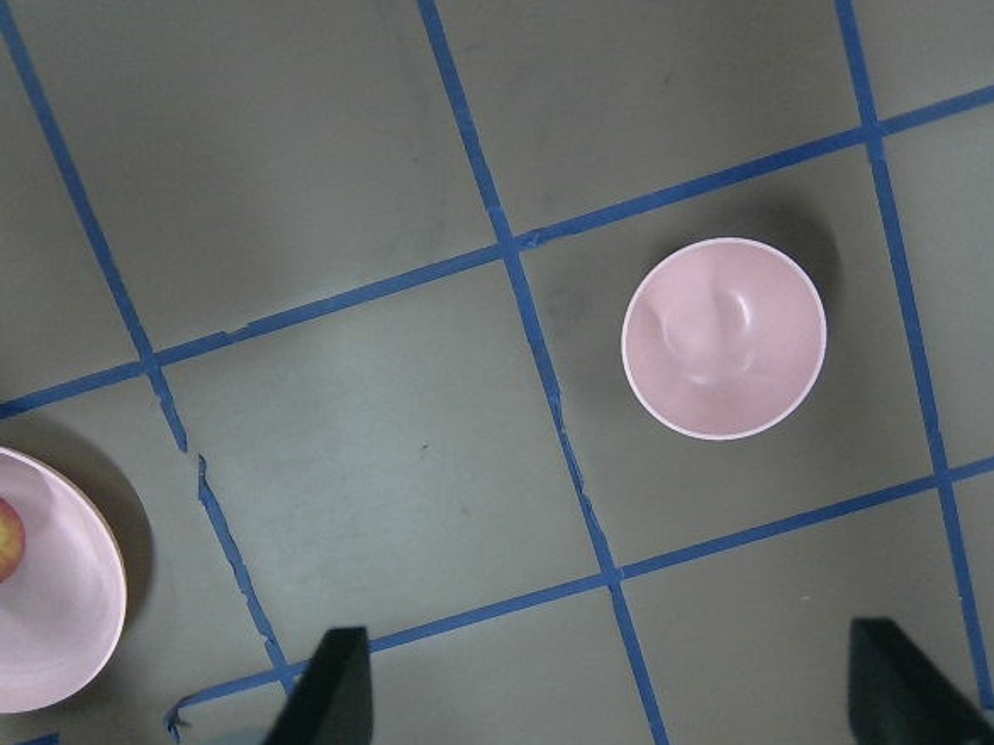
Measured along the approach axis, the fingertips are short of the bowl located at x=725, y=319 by 355 mm.
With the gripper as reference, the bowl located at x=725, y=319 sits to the right.
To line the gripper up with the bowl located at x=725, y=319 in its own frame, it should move 100 mm right and 45 mm up.
